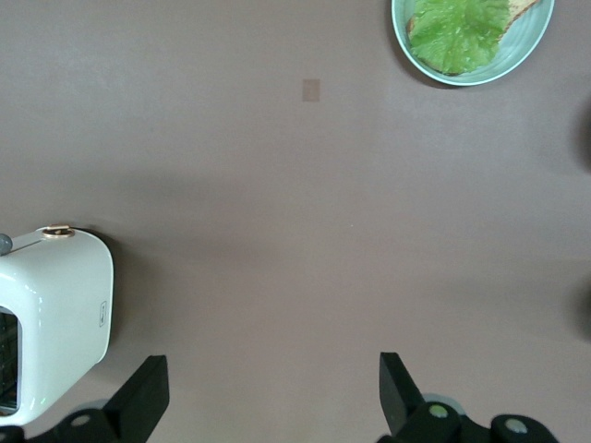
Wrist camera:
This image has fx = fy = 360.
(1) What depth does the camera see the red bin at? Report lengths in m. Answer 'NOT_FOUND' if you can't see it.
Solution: NOT_FOUND
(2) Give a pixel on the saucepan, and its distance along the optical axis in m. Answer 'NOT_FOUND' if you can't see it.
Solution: NOT_FOUND
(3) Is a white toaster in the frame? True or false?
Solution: true
